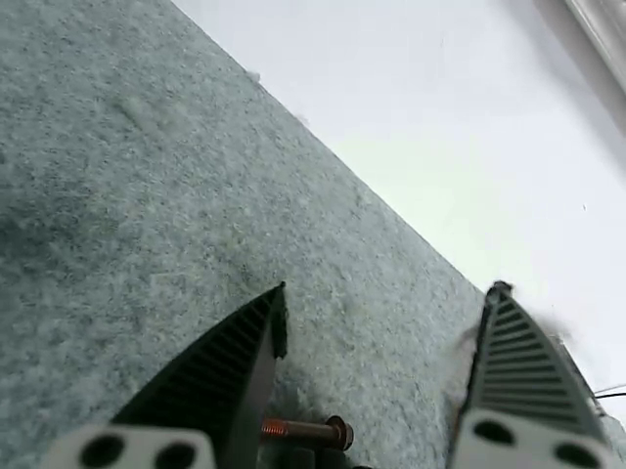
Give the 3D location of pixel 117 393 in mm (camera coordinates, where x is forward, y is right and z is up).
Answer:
(185, -82, -66)

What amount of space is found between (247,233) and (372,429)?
0.503ft

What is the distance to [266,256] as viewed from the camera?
306mm

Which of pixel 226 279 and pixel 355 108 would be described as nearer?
pixel 226 279

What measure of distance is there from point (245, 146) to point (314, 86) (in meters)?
0.122

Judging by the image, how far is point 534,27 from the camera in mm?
384

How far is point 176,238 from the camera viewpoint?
0.255m

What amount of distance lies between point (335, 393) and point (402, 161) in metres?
0.284

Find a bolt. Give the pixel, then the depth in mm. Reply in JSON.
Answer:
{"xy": [308, 430], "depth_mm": 233}

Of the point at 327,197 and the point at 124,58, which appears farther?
the point at 327,197

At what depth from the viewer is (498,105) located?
43.0 centimetres

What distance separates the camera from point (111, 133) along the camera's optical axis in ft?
0.873

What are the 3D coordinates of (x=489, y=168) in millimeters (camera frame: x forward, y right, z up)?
(474, 190, 71)

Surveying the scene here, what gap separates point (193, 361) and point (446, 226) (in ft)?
1.552

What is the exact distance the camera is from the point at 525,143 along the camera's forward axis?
45.0cm

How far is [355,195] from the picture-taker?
1.538ft

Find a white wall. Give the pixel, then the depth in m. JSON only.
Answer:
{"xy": [469, 128], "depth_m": 0.448}

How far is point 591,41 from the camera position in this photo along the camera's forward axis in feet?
1.256

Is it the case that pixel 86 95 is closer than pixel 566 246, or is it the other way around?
pixel 86 95
